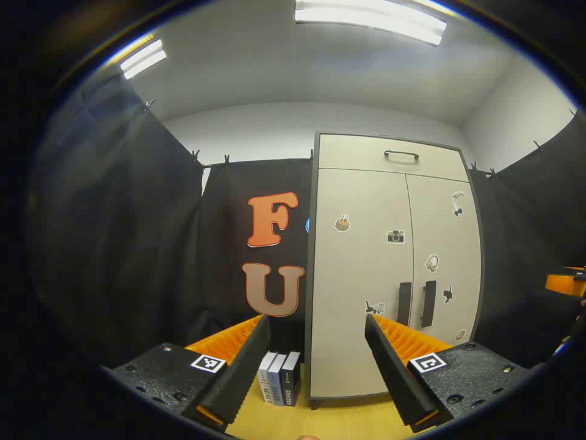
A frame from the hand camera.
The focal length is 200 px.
Prompt: Which one is closer up, the point at (320, 154) or the point at (383, 288)?
Response: the point at (383, 288)

Prompt: What's the distance from my viewpoint to the point at (287, 249)?
Response: about 94.1cm

Prompt: From the camera, how far is the point at (414, 254)?
Response: about 42.0cm

Prompt: So how far away from us is the point at (217, 129) in this picture?
Response: about 179.5cm

Prompt: Depth estimate for the point at (428, 310), please.
Response: about 34.9cm

Prompt: Would you say the point at (288, 211) lies more than 200cm from where the camera is?
Response: no

